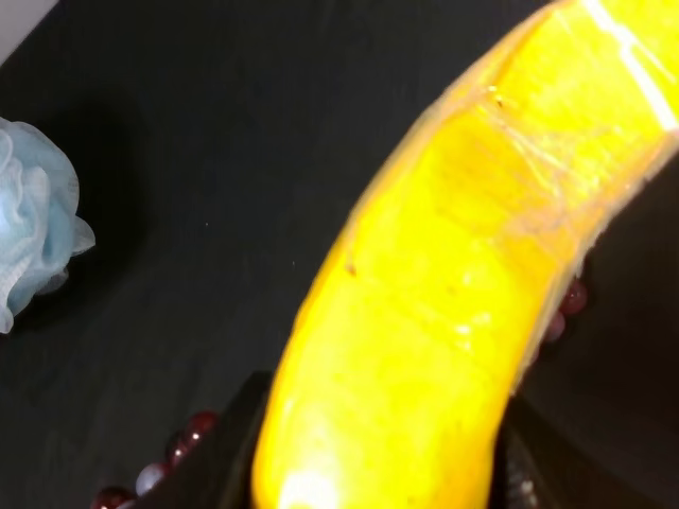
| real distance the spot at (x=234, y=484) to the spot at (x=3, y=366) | 29 centimetres |
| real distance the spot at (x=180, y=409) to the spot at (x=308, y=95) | 18 centimetres |
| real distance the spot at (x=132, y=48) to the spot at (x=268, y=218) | 14 centimetres |
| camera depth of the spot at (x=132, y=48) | 37 centimetres |
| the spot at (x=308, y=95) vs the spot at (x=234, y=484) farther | The spot at (x=308, y=95) |
